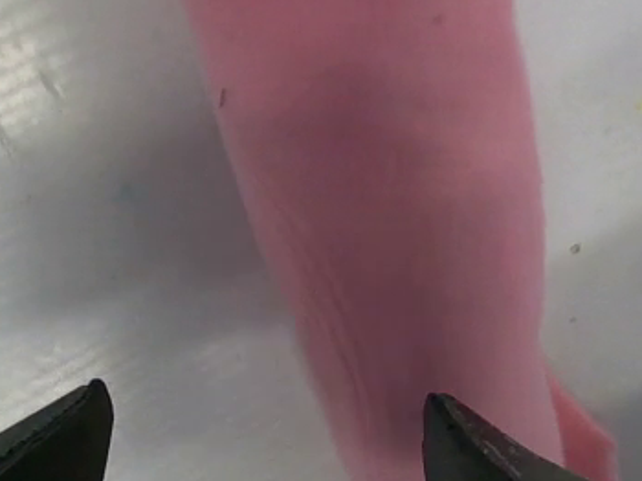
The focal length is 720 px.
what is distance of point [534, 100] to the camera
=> Close to 202 millimeters.
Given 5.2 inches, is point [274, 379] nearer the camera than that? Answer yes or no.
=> No.
